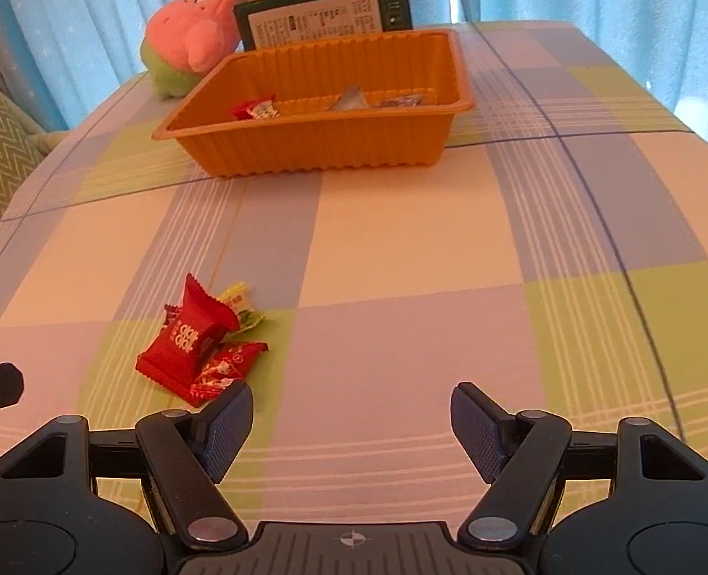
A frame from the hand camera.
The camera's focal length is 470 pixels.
<question>Tell me by how much the point at (631, 210) is farther from the camera than the point at (446, 498).</question>
<answer>11.0 centimetres</answer>
<question>Which sits in front relative to the camera, the point at (619, 359) or the point at (449, 290)?</question>
<answer>the point at (619, 359)</answer>
<question>Could you check which is nearer to the camera, the point at (652, 248) or the point at (459, 491)?</question>
<answer>the point at (459, 491)</answer>
<question>Can you measure the point at (652, 248) to the point at (619, 359)?</question>
<answer>10.4 centimetres</answer>
<question>From this vantage point, how far off is the point at (20, 410)?</question>
<answer>27.8 centimetres</answer>
<question>Q: distance between the point at (459, 491) and the point at (446, 498)?</question>
<answer>0.7 centimetres</answer>
